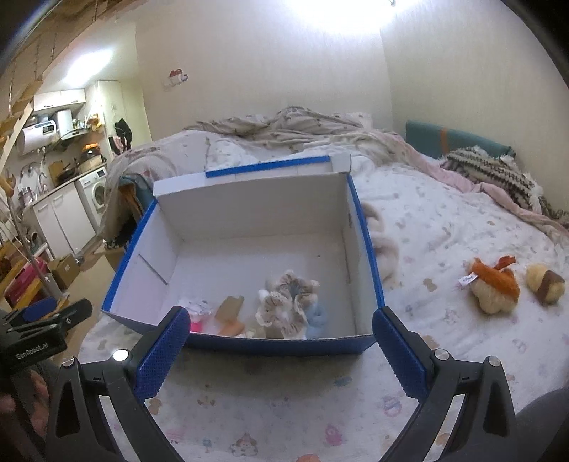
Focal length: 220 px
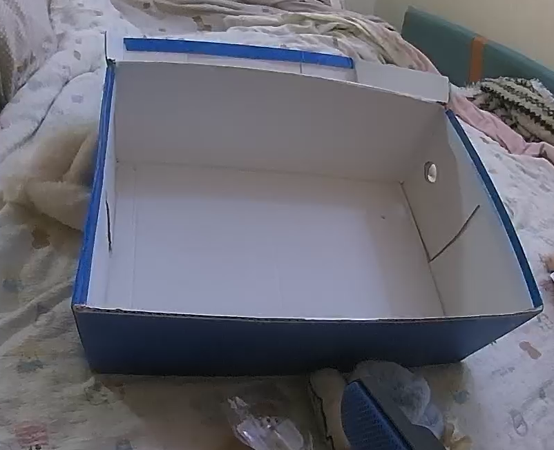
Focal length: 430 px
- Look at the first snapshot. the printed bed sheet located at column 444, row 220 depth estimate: 45.5 cm.
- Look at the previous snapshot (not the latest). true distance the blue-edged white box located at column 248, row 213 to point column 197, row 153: 81.5 cm.
